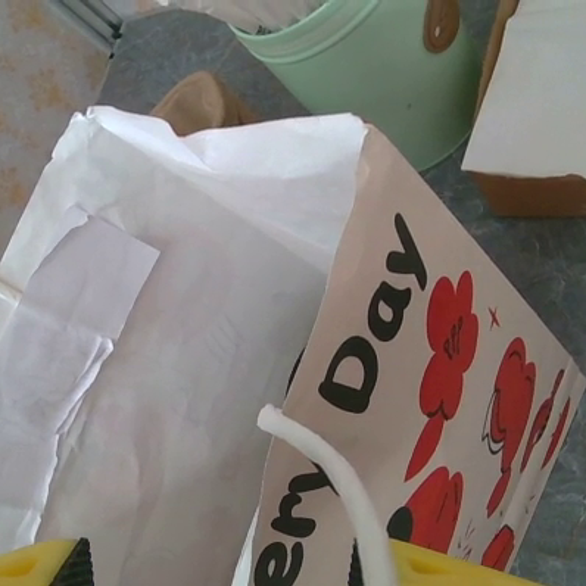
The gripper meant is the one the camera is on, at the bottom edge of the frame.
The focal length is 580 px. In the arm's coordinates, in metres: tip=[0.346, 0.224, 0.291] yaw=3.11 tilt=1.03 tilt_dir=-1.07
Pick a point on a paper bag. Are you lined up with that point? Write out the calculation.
Paper bag: pixel (227, 414)
Going straight down, the gripper lands at: (565, 573)
Offset right in the picture ≈ -0.111 m
Offset up in the picture ≈ 0.075 m
Picture right, in the arm's axes = (cos(yaw), sin(yaw)) = (cos(3.11), sin(3.11)) = (-1.000, 0.032)
Picture up, in the arm's axes = (-sin(yaw), cos(yaw)) = (-0.032, -1.000)
Move = offset right × picture right + offset up × picture up = -0.111 × (-1.000, 0.032) + 0.075 × (-0.032, -1.000) = (0.109, -0.079) m
New position = tip + move = (0.346, 0.224) + (0.109, -0.079) = (0.455, 0.145) m
Distance to move = √(0.109² + (-0.079)²) = 0.135 m
Lined up (within 0.02 m)? 0.135 ≥ 0.02, so no
